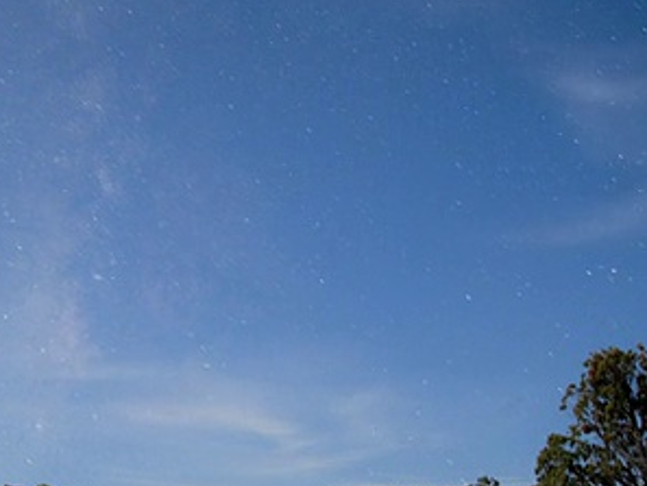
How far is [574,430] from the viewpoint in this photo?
3792cm

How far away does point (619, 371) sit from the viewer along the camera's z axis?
37.0 metres

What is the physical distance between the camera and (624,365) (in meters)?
37.1

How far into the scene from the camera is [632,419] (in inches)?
1437

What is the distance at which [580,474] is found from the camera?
3806 cm

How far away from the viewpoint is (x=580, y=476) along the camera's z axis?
1497 inches

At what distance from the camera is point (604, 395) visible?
121ft
